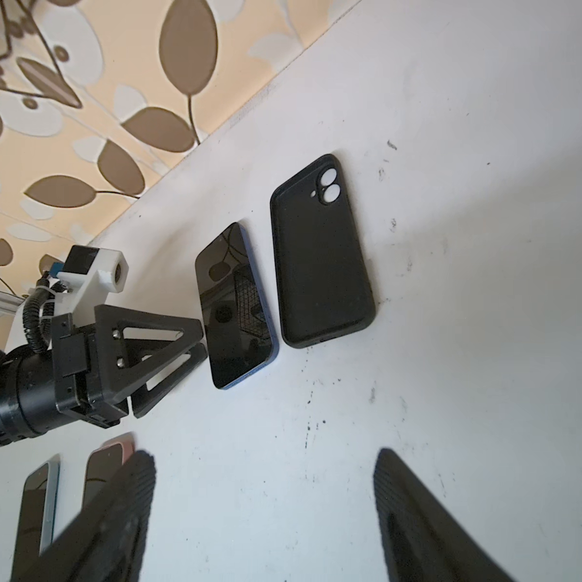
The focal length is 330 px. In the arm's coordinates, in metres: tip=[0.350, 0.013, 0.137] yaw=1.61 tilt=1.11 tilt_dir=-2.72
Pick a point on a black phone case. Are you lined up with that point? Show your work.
Black phone case: at (323, 282)
Spot straight below the gripper: (395, 473)
Gap right in the picture ~ -0.026 m
Gap up in the picture ~ 0.120 m
Picture right, in the arm's axes = (cos(yaw), sin(yaw)) = (cos(1.61), sin(1.61)) = (-0.039, 0.999)
Picture up, in the arm's axes = (-sin(yaw), cos(yaw)) = (-0.999, -0.039)
Move = gap right * picture right + gap up * picture up = -0.026 * (-0.039, 0.999) + 0.120 * (-0.999, -0.039) = (-0.119, -0.031) m
Goal = tip + move = (0.350, 0.013) + (-0.119, -0.031) = (0.231, -0.018) m
Distance to move = sqrt((-0.119)**2 + (-0.031)**2) = 0.123 m
Lined up (within 0.02 m)? 0.123 >= 0.02, so no
